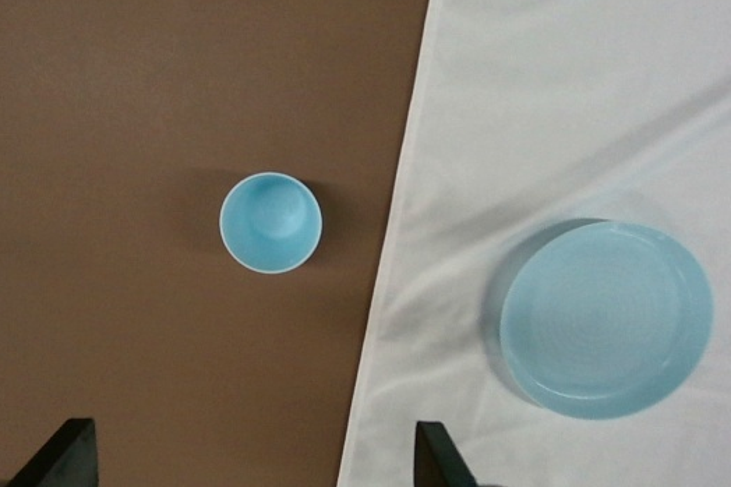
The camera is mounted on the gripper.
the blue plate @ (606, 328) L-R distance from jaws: right: 30 cm
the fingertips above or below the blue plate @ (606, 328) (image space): below
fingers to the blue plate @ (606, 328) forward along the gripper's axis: 32 cm
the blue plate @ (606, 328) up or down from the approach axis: down
